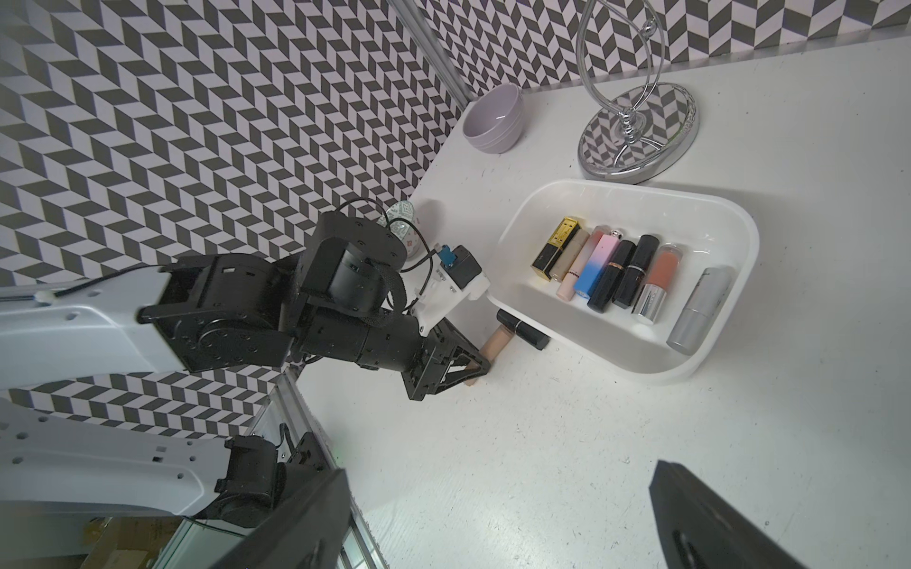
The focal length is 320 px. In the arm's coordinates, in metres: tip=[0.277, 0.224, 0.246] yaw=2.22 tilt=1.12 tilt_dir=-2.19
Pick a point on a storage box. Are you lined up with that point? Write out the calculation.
Storage box: at (641, 190)
Where the gripper would land if lowered straight down: (632, 505)
Error right in the picture ~ 0.078 m
Error up in the picture ~ 0.243 m
Picture right, in the arm's axes = (cos(yaw), sin(yaw)) = (cos(2.22), sin(2.22)) = (-0.605, 0.797)
Picture up, in the arm's axes = (-sin(yaw), cos(yaw)) = (-0.797, -0.605)
Move = error right * picture right + error up * picture up = 0.078 * (-0.605, 0.797) + 0.243 * (-0.797, -0.605) = (-0.241, -0.085) m
Goal = tip + move = (0.277, 0.224) + (-0.241, -0.085) = (0.036, 0.139) m
Distance to move = sqrt((-0.241)**2 + (-0.085)**2) = 0.256 m
Lined up (within 0.02 m)? 0.256 >= 0.02, so no
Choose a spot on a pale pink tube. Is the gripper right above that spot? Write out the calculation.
Pale pink tube: at (570, 280)
Where the gripper would land if lowered straight down: (632, 505)
Error right in the picture ~ -0.014 m
Error up in the picture ~ 0.206 m
Picture right, in the arm's axes = (cos(yaw), sin(yaw)) = (cos(2.22), sin(2.22)) = (-0.605, 0.797)
Picture up, in the arm's axes = (-sin(yaw), cos(yaw)) = (-0.797, -0.605)
Move = error right * picture right + error up * picture up = -0.014 * (-0.605, 0.797) + 0.206 * (-0.797, -0.605) = (-0.156, -0.136) m
Goal = tip + move = (0.277, 0.224) + (-0.156, -0.136) = (0.121, 0.088) m
Distance to move = sqrt((-0.156)**2 + (-0.136)**2) = 0.207 m
Lined up (within 0.02 m)? 0.207 >= 0.02, so no
